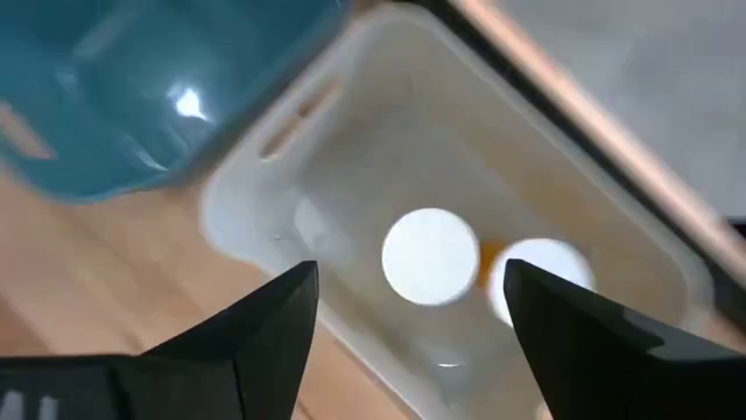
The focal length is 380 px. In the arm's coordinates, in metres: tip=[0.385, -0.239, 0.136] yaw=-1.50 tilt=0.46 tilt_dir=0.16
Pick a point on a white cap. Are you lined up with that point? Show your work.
White cap: at (431, 244)
Where the gripper would land: (409, 263)
Error right in the picture ≈ 0.011 m
Error up in the picture ≈ 0.009 m
Picture right, in the arm's axes = (cos(yaw), sin(yaw)) = (cos(-1.50), sin(-1.50)) = (0.071, -0.997)
Picture up, in the arm's axes = (-sin(yaw), cos(yaw)) = (0.997, 0.071)
Move = error right * picture right + error up * picture up = 0.011 * (0.071, -0.997) + 0.009 * (0.997, 0.071) = (0.010, -0.010) m
Target = tip + move = (0.385, -0.239) + (0.010, -0.010) = (0.395, -0.249) m
Length of the move = sqrt(0.010^2 + (-0.010)^2) = 0.014 m
Lined up (within 0.02 m)? 0.014 < 0.02, so yes
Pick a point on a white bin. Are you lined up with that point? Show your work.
White bin: at (400, 133)
Where the gripper would land: (409, 263)
Error right in the picture ≈ -0.003 m
Error up in the picture ≈ 0.080 m
Picture right, in the arm's axes = (cos(yaw), sin(yaw)) = (cos(-1.50), sin(-1.50)) = (0.071, -0.997)
Picture up, in the arm's axes = (-sin(yaw), cos(yaw)) = (0.997, 0.071)
Move = error right * picture right + error up * picture up = -0.003 * (0.071, -0.997) + 0.080 * (0.997, 0.071) = (0.080, 0.009) m
Target = tip + move = (0.385, -0.239) + (0.080, 0.009) = (0.465, -0.230) m
Length of the move = sqrt(0.080^2 + 0.009^2) = 0.081 m
Lined up (within 0.02 m)? 0.081 >= 0.02, so no
